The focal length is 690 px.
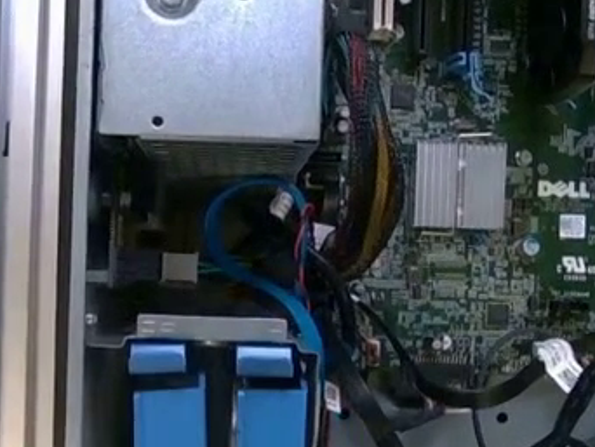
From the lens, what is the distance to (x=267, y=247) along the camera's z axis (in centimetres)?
27.8

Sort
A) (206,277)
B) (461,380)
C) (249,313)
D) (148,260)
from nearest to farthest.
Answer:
(148,260), (249,313), (206,277), (461,380)

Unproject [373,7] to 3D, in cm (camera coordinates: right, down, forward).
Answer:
(3.5, -10.1, 33.9)

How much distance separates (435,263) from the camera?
345 millimetres

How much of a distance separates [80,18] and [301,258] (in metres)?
0.11

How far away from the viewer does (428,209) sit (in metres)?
0.34

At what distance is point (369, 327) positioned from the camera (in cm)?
33.7

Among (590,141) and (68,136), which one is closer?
(68,136)

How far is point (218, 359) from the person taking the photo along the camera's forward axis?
0.668 ft

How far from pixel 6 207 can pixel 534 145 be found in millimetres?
269

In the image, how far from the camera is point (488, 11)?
355 millimetres

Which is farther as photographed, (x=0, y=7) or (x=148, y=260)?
(x=0, y=7)

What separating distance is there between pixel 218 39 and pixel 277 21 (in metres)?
0.02

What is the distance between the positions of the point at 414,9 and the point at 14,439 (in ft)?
0.97

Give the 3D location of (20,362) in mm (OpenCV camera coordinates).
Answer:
(-145, 72, 342)

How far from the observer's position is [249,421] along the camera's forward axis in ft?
0.65

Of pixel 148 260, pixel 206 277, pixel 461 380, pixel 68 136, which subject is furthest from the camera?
pixel 461 380

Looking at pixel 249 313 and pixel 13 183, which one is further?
pixel 13 183

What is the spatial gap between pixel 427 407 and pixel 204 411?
0.541 feet

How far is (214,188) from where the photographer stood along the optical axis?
27.2 cm

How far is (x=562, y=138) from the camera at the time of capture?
356 millimetres

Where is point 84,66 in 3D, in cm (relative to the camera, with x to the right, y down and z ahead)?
(-5.8, -4.2, 18.6)
